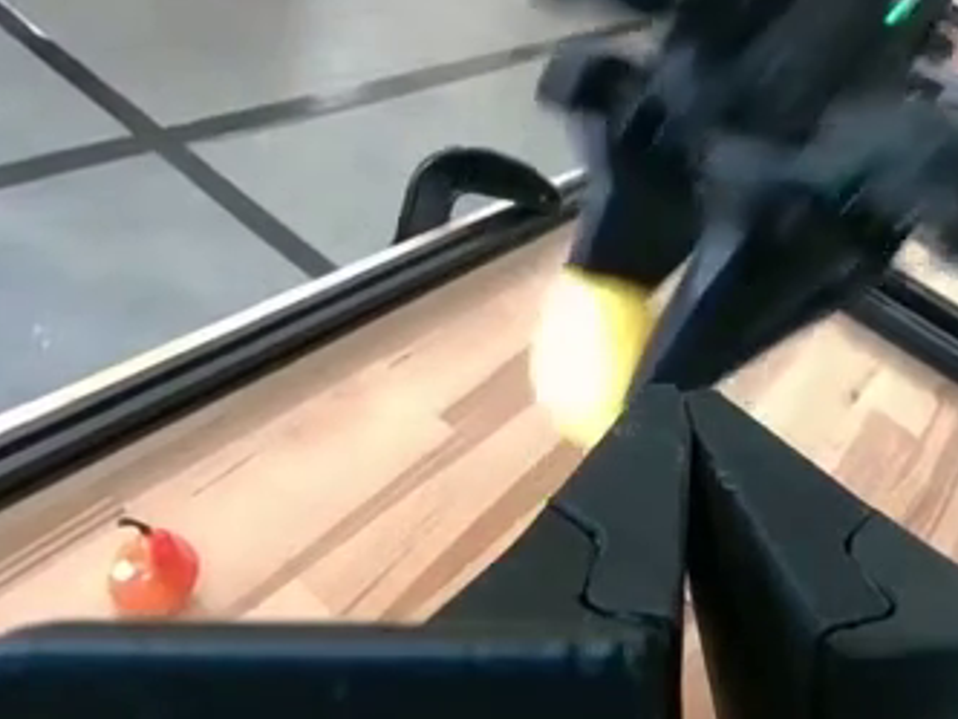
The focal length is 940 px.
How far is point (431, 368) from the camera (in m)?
0.503
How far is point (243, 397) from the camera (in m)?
0.444
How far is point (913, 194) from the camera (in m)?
0.203
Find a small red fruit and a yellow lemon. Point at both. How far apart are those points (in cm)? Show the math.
Small red fruit: at (157, 561), depth: about 33.5 cm
Yellow lemon: at (598, 316), depth: about 29.0 cm
Offset across the image: about 18.2 cm
Depth offset = 33.5 - 29.0 = 4.5 cm
Straight-line distance = sqrt(offset across the image^2 + depth offset^2) = sqrt(18.2^2 + 4.5^2) = 18.7 cm
